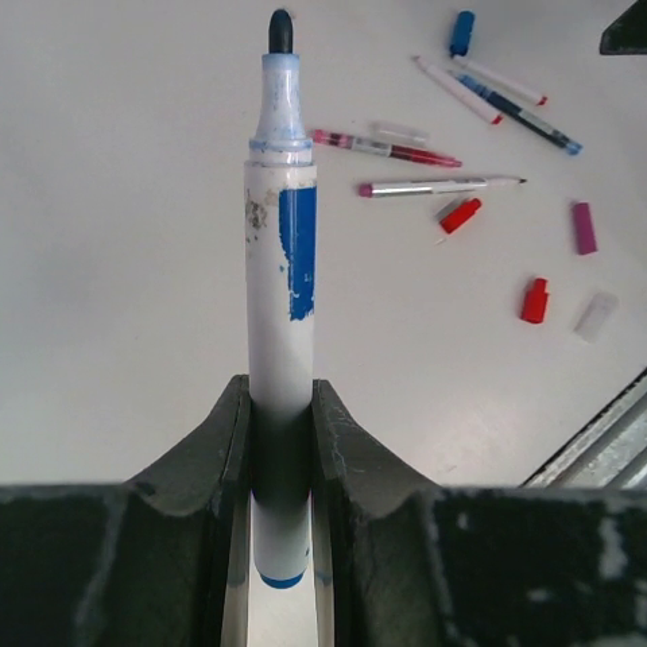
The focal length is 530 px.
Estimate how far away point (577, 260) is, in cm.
41.2
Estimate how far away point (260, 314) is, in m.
0.113
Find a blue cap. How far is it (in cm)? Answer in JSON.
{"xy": [461, 37], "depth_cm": 41.5}
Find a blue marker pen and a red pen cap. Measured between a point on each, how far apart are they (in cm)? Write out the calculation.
Blue marker pen: at (278, 169), depth ≈ 10.2 cm
Red pen cap: at (535, 299), depth ≈ 39.4 cm
Offset across the image ≈ 19.0 cm
Depth offset = 39.4 - 10.2 = 29.2 cm
Distance = sqrt(offset across the image^2 + depth offset^2) = sqrt(19.0^2 + 29.2^2) = 34.8 cm
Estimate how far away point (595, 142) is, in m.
0.430
